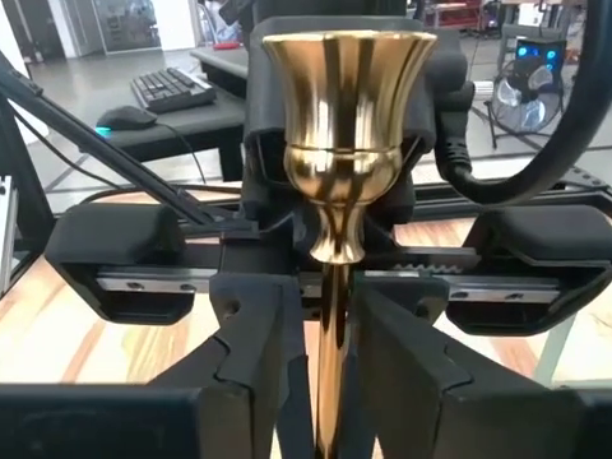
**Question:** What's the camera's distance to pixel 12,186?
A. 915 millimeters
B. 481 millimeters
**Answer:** B

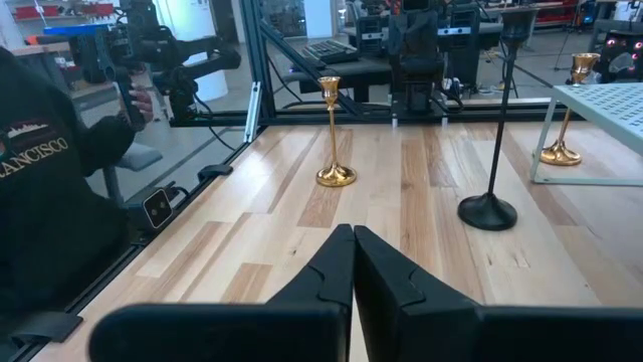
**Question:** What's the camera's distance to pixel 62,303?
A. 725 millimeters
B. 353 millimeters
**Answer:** B

